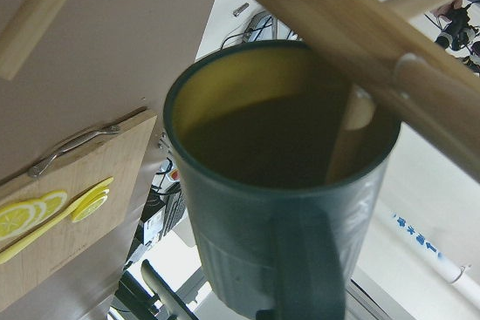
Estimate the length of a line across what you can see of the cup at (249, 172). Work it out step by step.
Physical span ~ 5.9 cm
Edges: (175, 151), (372, 209)
Span in the image = sqrt((372 - 175)**2 + (209 - 151)**2) = 205 px
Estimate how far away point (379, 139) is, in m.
0.129
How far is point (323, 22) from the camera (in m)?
0.126
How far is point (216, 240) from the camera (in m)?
0.120
